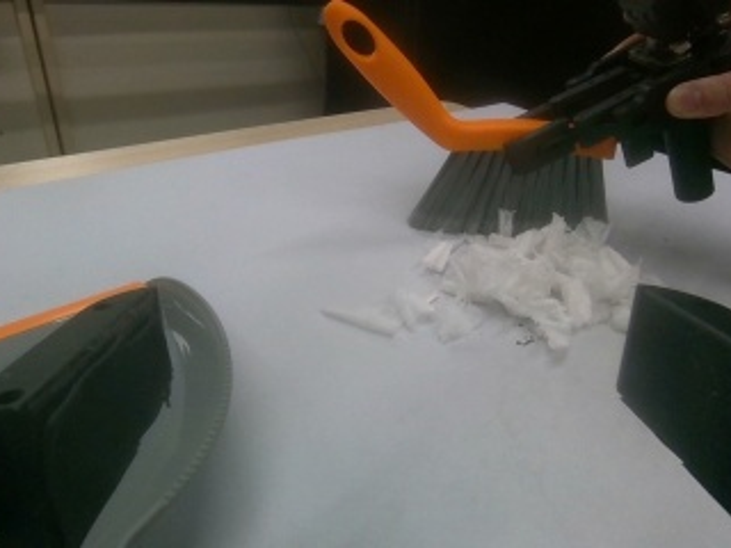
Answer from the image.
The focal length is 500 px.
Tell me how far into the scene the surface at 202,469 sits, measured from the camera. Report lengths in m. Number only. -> 0.176
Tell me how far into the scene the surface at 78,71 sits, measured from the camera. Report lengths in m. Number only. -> 1.263
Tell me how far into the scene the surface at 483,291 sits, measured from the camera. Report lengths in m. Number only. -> 0.293
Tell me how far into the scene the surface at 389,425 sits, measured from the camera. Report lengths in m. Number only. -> 0.203
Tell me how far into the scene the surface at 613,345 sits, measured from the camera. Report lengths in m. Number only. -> 0.265
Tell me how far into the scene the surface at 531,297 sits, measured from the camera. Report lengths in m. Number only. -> 0.292
